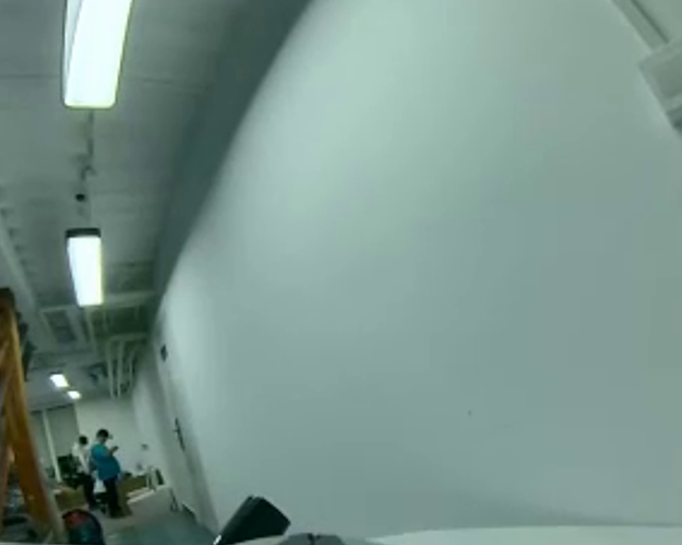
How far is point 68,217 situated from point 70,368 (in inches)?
108.17

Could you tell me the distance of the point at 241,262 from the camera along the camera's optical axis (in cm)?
151.2

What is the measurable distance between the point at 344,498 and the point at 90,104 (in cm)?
161.5

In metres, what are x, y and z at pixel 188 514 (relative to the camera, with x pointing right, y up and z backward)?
(-1.756, -2.694, -3.317)

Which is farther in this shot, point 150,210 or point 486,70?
point 150,210

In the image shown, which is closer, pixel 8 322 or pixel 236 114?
pixel 236 114

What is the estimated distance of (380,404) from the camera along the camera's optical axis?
0.863 m

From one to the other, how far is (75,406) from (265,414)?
464.5 cm

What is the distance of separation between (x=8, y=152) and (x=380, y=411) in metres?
2.150

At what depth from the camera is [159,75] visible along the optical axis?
1529 mm

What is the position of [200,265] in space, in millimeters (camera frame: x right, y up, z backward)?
(-779, 59, -1976)

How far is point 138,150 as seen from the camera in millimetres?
1898

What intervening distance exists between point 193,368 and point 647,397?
2462 millimetres

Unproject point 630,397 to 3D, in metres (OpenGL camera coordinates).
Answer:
(0.426, -0.158, -0.433)

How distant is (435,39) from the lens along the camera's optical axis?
705mm

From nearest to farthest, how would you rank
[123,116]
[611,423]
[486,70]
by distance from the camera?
1. [611,423]
2. [486,70]
3. [123,116]

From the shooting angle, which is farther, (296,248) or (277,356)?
(277,356)

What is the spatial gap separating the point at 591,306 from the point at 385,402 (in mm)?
521

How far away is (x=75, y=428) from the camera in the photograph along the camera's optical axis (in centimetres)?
404.0

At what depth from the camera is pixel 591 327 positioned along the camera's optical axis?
0.489 m

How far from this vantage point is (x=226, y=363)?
1.741 meters

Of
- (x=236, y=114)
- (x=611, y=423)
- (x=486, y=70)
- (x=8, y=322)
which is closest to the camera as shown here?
(x=611, y=423)

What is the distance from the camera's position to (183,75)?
62.25 inches
